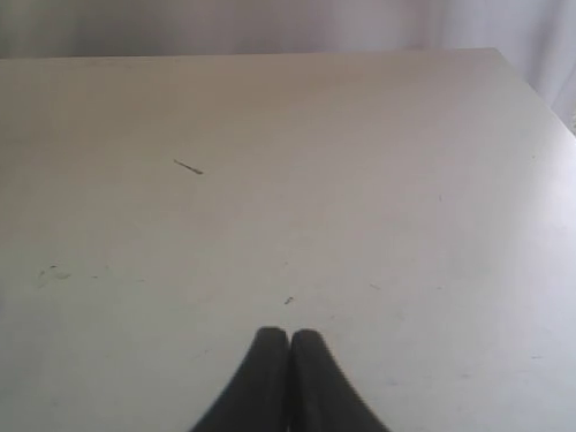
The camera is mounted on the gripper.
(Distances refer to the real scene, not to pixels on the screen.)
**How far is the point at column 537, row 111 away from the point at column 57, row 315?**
About 42.7cm.

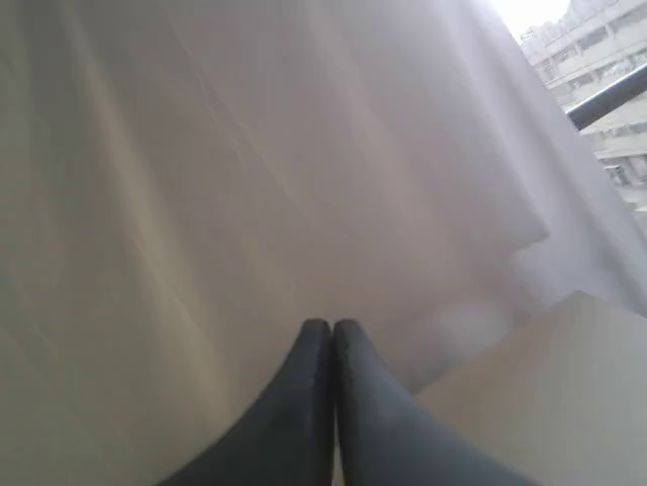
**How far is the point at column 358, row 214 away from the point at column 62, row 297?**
About 39.9cm.

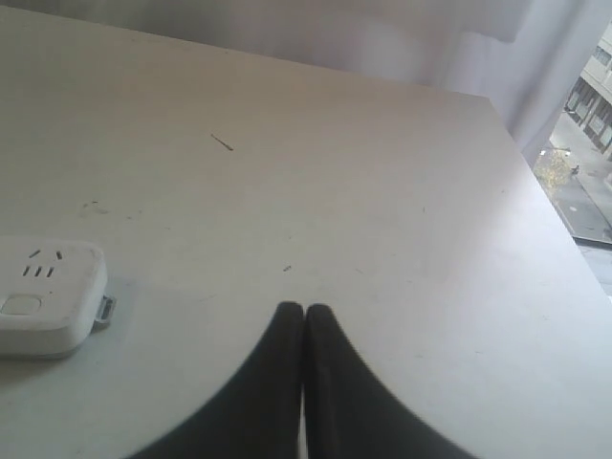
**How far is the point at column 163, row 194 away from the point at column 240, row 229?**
About 7.2cm.

